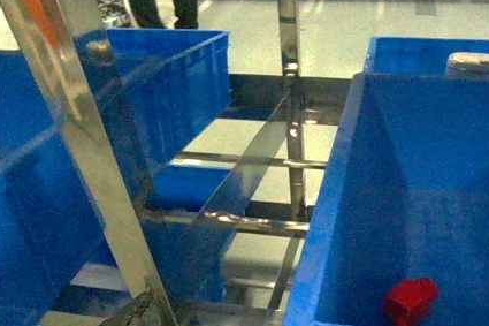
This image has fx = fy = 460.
Could you tell me whether the small red block seen at (409, 300) would fit into a gap 3 inches wide? Yes or no? yes
For this image, determine the depth of the small red block seen at (409, 300). [inches] 17.9 inches.
